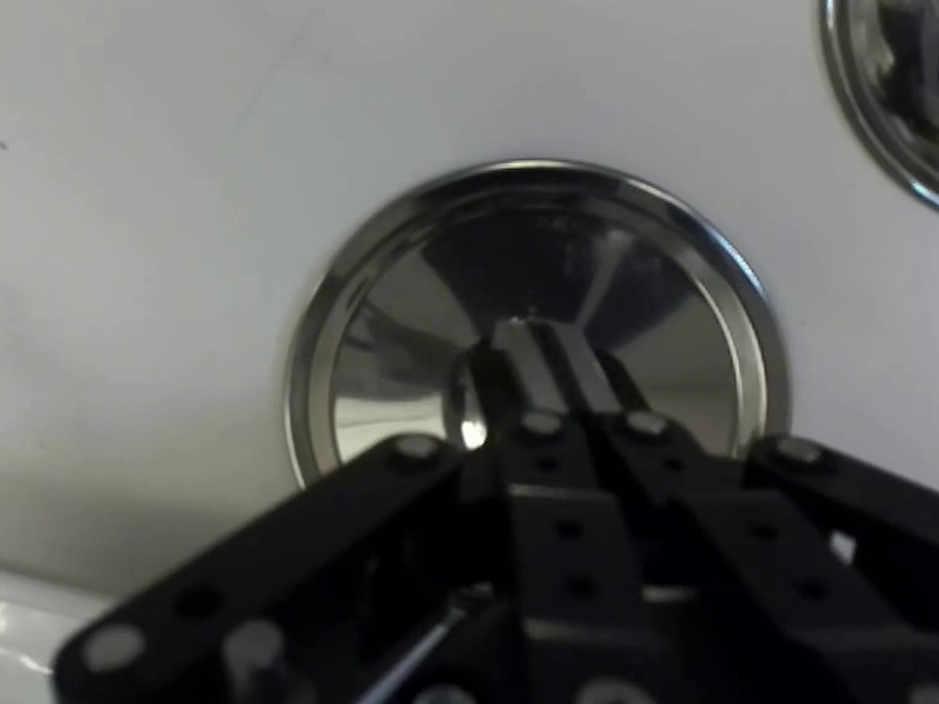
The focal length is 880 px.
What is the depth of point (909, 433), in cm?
17.7
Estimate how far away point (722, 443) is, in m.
0.181
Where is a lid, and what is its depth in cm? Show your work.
Pixel: (552, 241)
Edges: (298, 329), (762, 296)
Size in the image = sqrt((762 - 298)^2 + (329 - 296)^2) = 465 px
Real size ≈ 9.4 cm
Distance from the camera = focal length * real size / size in the image = 880 * 9.4 / 465 = 17.8 cm
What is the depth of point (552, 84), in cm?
17.2
